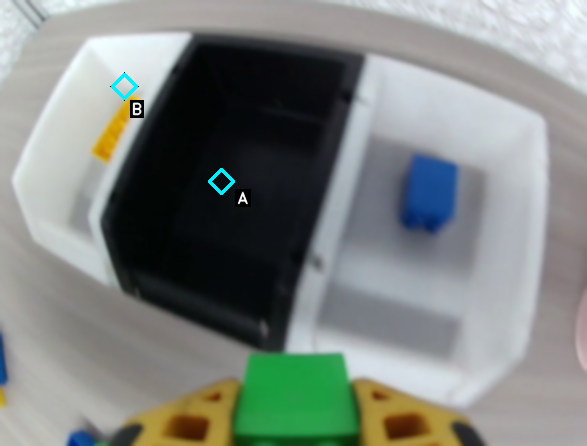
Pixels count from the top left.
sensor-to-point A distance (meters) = 0.250
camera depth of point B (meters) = 0.277
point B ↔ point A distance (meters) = 0.153
